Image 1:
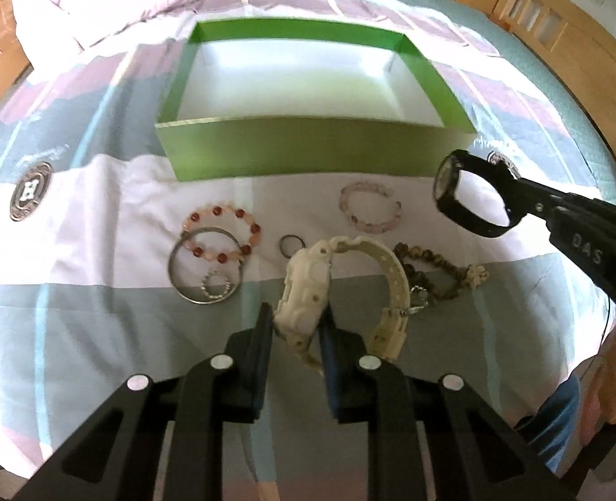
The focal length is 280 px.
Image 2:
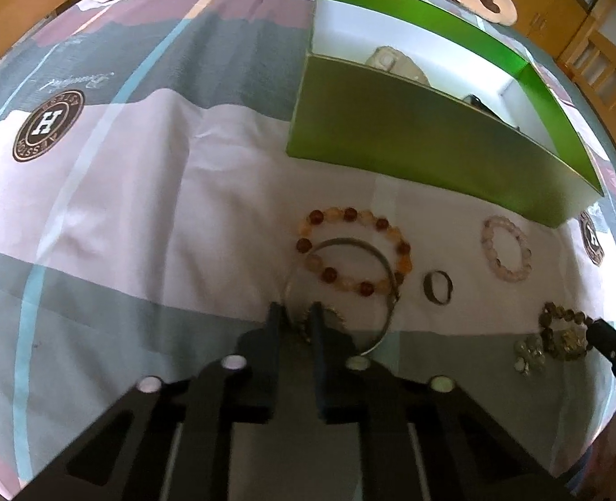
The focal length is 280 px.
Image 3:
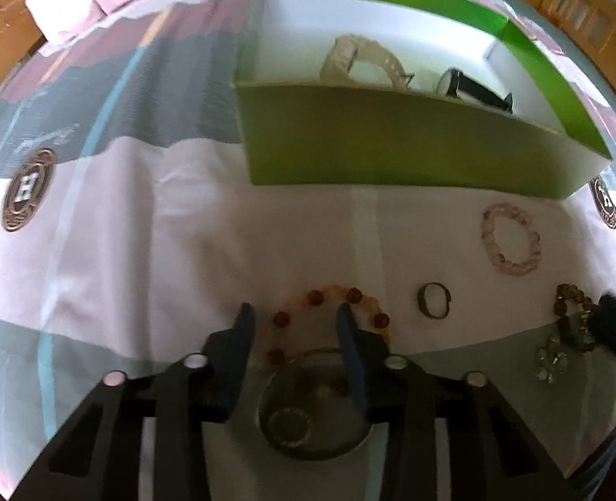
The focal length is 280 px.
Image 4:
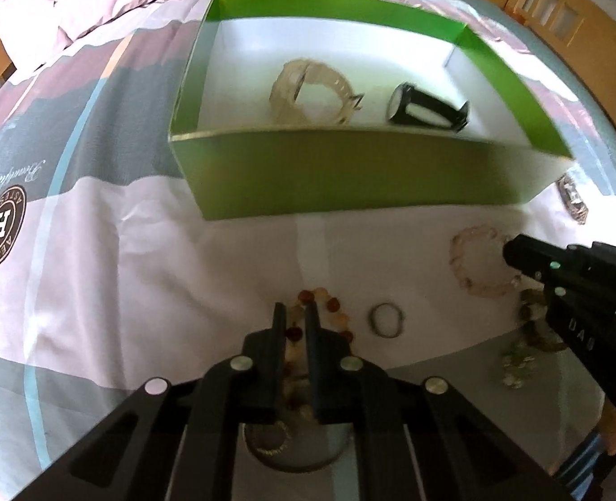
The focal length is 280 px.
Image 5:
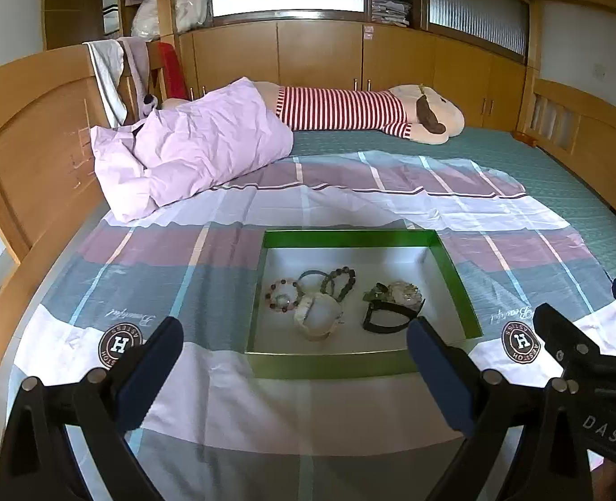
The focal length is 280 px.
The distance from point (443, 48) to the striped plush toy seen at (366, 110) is 626 millimetres.
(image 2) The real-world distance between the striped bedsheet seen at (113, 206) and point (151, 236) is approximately 33 millimetres.
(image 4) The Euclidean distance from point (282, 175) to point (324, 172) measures 20 millimetres.
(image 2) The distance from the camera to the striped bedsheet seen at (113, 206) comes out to 125 millimetres.
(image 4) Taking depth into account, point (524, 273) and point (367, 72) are 223 millimetres apart.
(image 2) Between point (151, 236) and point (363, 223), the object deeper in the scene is point (363, 223).
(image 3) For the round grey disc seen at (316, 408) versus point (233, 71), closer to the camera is point (233, 71).
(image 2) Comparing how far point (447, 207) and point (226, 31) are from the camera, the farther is point (226, 31).
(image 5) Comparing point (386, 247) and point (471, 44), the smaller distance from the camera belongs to point (386, 247).
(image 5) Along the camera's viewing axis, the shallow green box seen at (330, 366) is 283 millimetres out.
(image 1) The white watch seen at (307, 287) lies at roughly 104 millimetres from the camera.
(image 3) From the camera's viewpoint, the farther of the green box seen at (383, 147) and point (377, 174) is point (377, 174).
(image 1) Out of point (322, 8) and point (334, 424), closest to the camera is point (334, 424).
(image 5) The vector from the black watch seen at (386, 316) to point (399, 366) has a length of 94 millimetres.
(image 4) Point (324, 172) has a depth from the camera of 126 millimetres.
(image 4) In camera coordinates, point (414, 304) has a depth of 152 millimetres.
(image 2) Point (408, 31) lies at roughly 214 millimetres from the camera.
